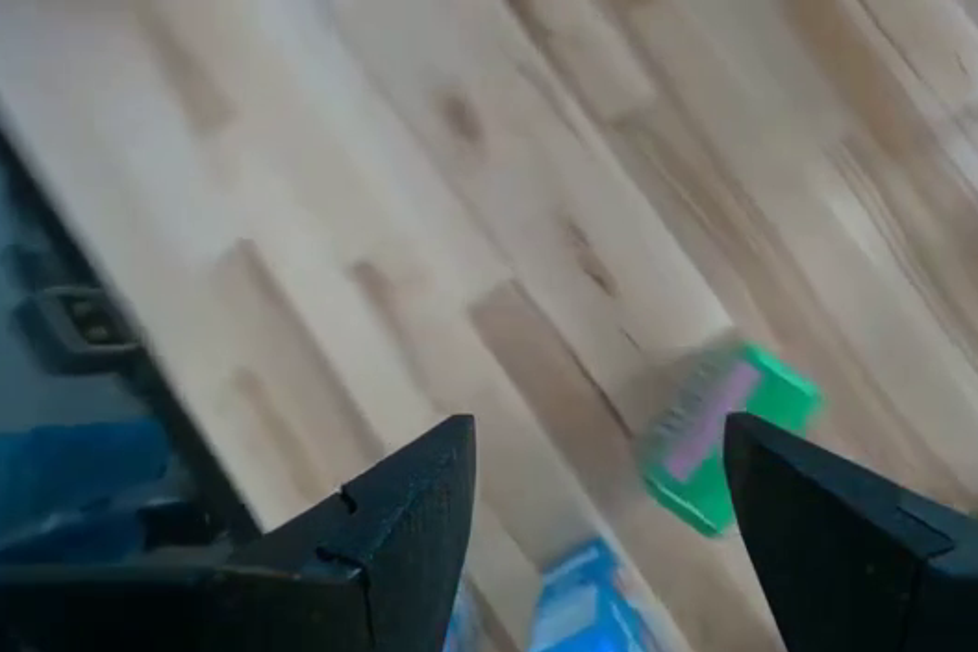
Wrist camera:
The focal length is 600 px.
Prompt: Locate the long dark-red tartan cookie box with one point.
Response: can't see any long dark-red tartan cookie box

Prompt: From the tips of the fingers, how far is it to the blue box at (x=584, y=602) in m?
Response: about 0.197 meters

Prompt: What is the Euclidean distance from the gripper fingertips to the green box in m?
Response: about 0.145 meters

